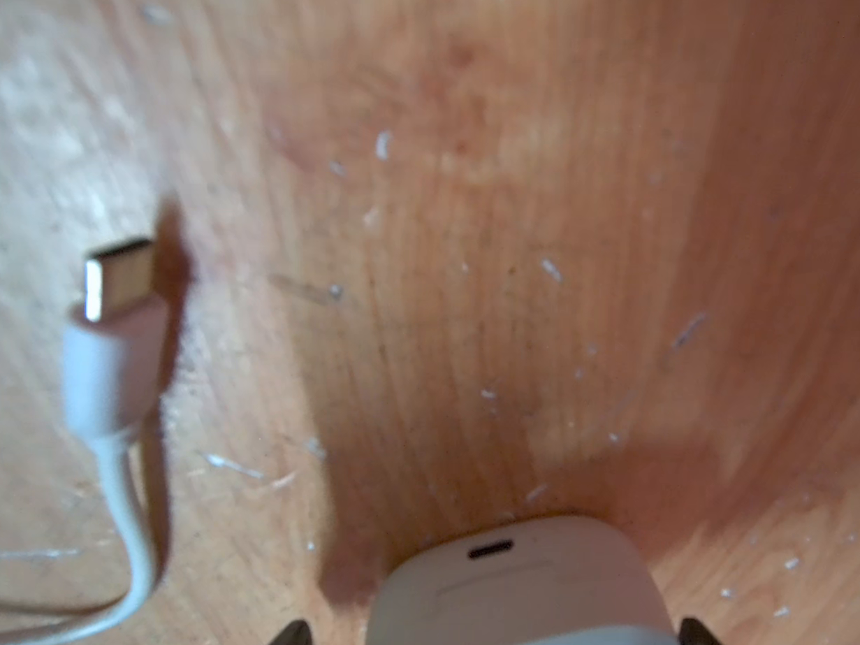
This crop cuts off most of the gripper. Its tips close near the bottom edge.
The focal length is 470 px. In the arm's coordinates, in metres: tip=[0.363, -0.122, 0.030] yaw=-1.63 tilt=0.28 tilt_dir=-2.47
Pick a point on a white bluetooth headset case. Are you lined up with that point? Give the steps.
White bluetooth headset case: at (507, 625)
Where the gripper would land: (490, 642)
Gap right in the image: about 0.001 m
Gap up in the image: about 0.022 m
Image right, in the arm's axes = (cos(yaw), sin(yaw)) = (cos(-1.63), sin(-1.63)) = (-0.059, -0.998)
Image up, in the arm's axes = (-sin(yaw), cos(yaw)) = (0.998, -0.059)
Move = gap right * image right + gap up * image up = 0.001 * (-0.059, -0.998) + 0.022 * (0.998, -0.059) = (0.022, -0.002) m
Target = tip + move = (0.363, -0.122) + (0.022, -0.002) = (0.385, -0.124) m
Length of the move = sqrt(0.022^2 + (-0.002)^2) = 0.022 m
Lined up (within 0.02 m)? 0.022 >= 0.02, so no
